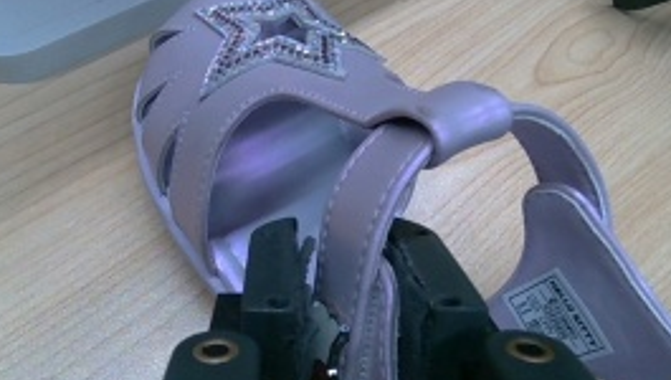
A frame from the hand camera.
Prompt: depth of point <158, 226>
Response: 6.1 inches, roughly.

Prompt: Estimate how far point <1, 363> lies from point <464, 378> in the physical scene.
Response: roughly 4.6 inches

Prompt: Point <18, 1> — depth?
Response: About 7.1 inches from the camera.

